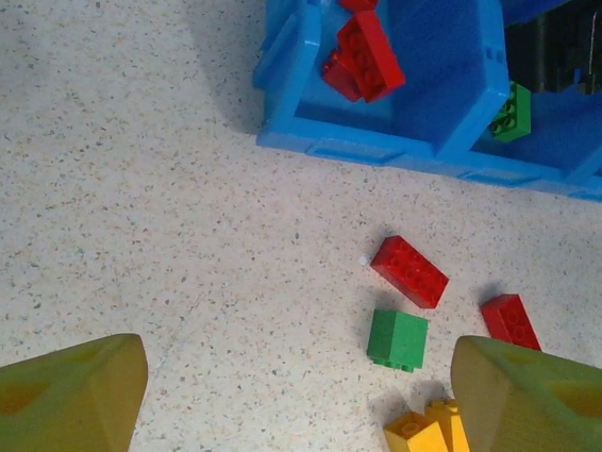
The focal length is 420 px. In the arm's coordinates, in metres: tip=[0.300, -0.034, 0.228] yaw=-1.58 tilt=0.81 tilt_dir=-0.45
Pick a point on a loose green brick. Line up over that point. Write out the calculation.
Loose green brick: at (397, 339)
Where the gripper would land: (172, 322)
Offset right in the image ≈ 0.164 m
Offset up in the image ≈ -0.013 m
Image right, in the arm's axes = (cos(yaw), sin(yaw)) = (cos(-1.58), sin(-1.58)) = (-0.009, -1.000)
Image up, in the arm's axes = (-sin(yaw), cos(yaw)) = (1.000, -0.009)
Move = offset right · image right + offset up · image up = 0.164 · (-0.009, -1.000) + (-0.013) · (1.000, -0.009) = (-0.014, -0.164) m
Goal = tip + move = (0.300, -0.034) + (-0.014, -0.164) = (0.286, -0.198) m
Length of the move = √((-0.014)² + (-0.164)²) = 0.165 m
Lined up already (within 0.02 m)? 0.165 ≥ 0.02, so no
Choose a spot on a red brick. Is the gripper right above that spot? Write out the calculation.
Red brick: at (408, 271)
Where the gripper would land: (172, 322)
Offset right in the image ≈ 0.186 m
Offset up in the image ≈ 0.040 m
Image right, in the arm's axes = (cos(yaw), sin(yaw)) = (cos(-1.58), sin(-1.58)) = (-0.009, -1.000)
Image up, in the arm's axes = (-sin(yaw), cos(yaw)) = (1.000, -0.009)
Move = offset right · image right + offset up · image up = 0.186 · (-0.009, -1.000) + 0.040 · (1.000, -0.009) = (0.038, -0.186) m
Goal = tip + move = (0.300, -0.034) + (0.038, -0.186) = (0.338, -0.220) m
Length of the move = √(0.038² + (-0.186)²) = 0.190 m
Lined up (within 0.02 m)? 0.190 ≥ 0.02, so no
